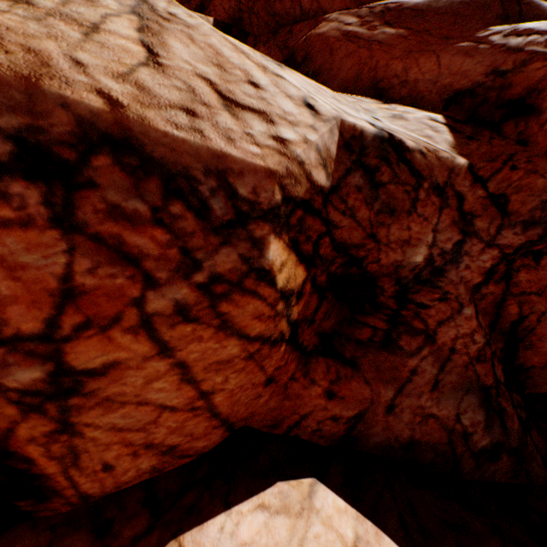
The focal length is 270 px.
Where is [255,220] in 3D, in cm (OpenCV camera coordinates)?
(-20, -61, 320)

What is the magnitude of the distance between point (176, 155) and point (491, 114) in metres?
7.56

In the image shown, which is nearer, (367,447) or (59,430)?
(59,430)

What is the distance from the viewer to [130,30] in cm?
340

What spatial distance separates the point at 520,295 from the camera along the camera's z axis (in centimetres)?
527

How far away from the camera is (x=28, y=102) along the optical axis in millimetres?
2422

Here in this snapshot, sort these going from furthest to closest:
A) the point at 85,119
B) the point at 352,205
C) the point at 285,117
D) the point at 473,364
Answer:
the point at 473,364 > the point at 352,205 > the point at 285,117 > the point at 85,119

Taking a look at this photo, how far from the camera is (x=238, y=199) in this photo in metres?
3.14

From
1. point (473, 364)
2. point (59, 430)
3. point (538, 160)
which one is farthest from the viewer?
point (538, 160)

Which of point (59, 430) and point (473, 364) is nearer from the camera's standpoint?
point (59, 430)

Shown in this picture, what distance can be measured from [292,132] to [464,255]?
395cm

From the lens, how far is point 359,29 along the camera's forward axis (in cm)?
934

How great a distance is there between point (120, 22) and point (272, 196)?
289 cm

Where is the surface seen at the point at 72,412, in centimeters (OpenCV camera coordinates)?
(-213, 147, 289)

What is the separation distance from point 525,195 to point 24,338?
8151mm

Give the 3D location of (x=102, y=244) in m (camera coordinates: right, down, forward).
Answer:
(-1.68, -0.29, 2.70)

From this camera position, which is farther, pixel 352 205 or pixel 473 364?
pixel 473 364

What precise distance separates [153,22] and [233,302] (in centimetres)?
395

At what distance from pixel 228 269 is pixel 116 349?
4.58 feet

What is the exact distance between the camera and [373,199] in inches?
184

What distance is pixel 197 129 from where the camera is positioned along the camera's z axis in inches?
119

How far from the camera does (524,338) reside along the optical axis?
5.40m

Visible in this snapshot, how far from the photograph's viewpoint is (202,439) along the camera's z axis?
3787 mm
